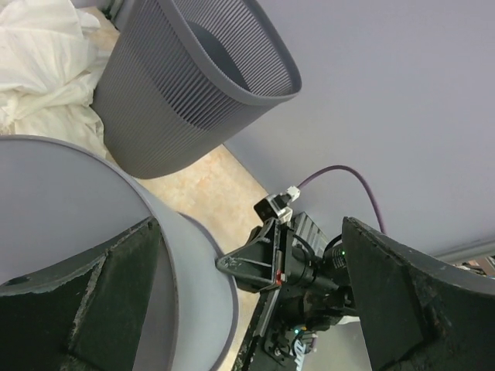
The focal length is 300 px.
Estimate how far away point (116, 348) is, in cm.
9.9
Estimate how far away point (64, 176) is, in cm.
14.0
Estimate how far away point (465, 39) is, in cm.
54.4
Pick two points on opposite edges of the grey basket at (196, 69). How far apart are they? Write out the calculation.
Physical span ≈ 33.5 cm
Edge pixels: (103, 121), (265, 15)
Apparent span = √((265 - 103)² + (121 - 15)²) = 194 px
